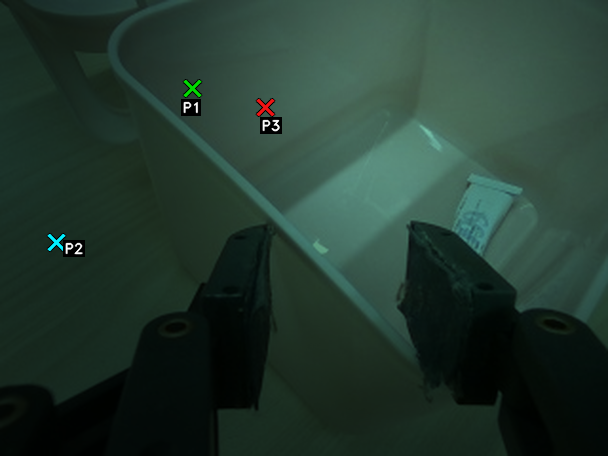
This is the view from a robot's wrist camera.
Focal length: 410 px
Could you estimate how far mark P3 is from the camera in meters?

0.219 meters

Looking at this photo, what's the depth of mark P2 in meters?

0.226 meters

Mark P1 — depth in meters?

0.178 meters

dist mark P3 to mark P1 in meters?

0.049 meters

